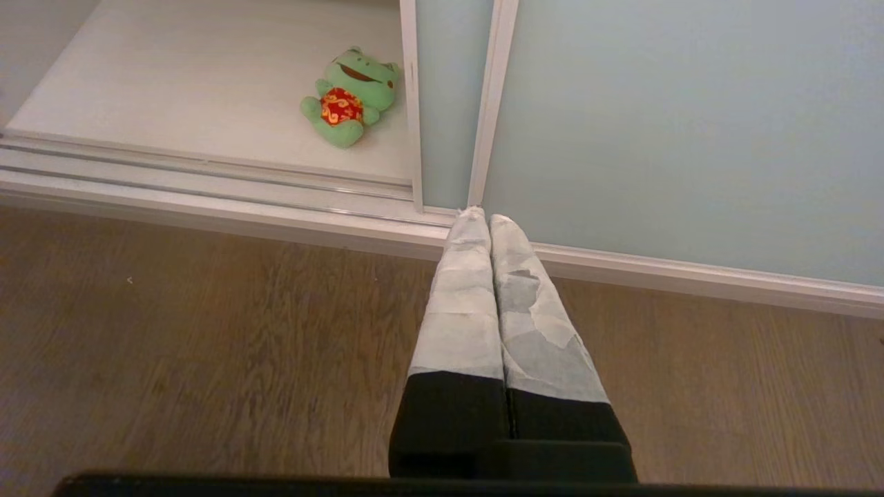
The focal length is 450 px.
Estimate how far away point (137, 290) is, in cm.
72.6
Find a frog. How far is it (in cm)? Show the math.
Position in the image: (357, 85)
Endpoints: (319, 133), (378, 61)
Span in the image = sqrt((378 - 319)^2 + (133 - 61)^2) = 93 px
Actual span ≈ 15.9 cm
Distance = focal length * actual span / span in the image = 450 * 15.9 / 93 = 76.9 cm
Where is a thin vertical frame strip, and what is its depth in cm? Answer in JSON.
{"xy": [486, 140], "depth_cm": 49.5}
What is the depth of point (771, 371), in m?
0.715
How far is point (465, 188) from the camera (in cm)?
65.2
